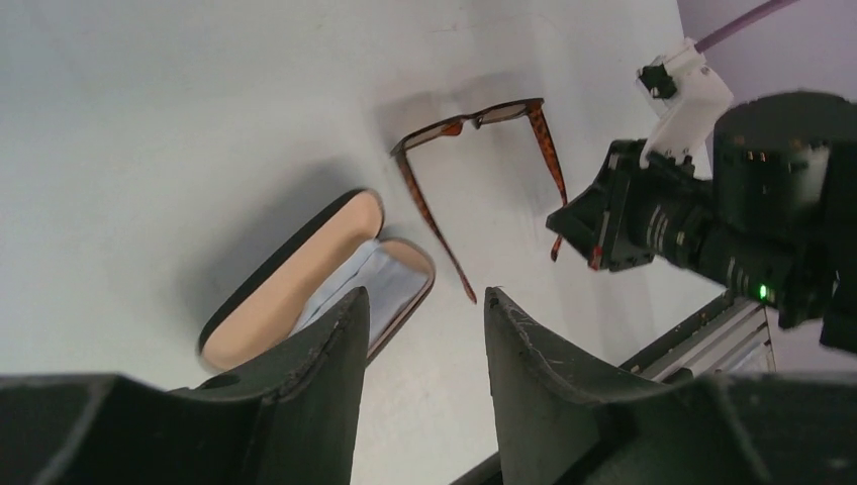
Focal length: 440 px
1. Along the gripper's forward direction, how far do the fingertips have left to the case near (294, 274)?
10.0 centimetres
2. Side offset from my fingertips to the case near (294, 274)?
left by 9.6 centimetres
